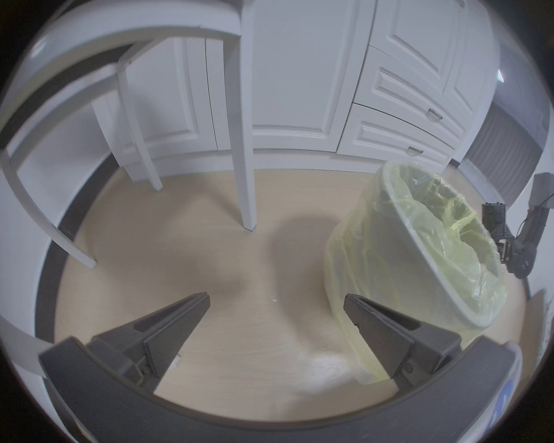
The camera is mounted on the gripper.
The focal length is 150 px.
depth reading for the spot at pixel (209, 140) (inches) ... 15.6
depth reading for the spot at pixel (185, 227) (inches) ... 13.9
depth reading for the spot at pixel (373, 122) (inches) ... 15.3
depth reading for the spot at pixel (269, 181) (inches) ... 19.1
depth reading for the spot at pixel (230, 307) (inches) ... 10.0
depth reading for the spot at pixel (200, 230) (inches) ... 13.9
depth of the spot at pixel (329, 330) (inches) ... 9.3
